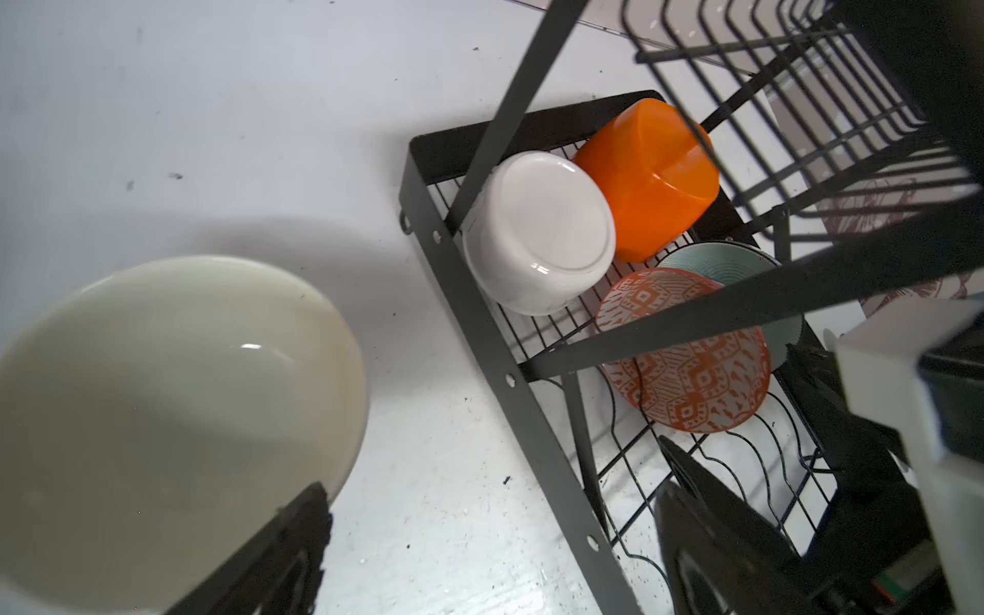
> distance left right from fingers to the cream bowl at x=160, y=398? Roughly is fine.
Left: 14 centimetres
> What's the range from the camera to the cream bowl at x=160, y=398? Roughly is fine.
15 centimetres
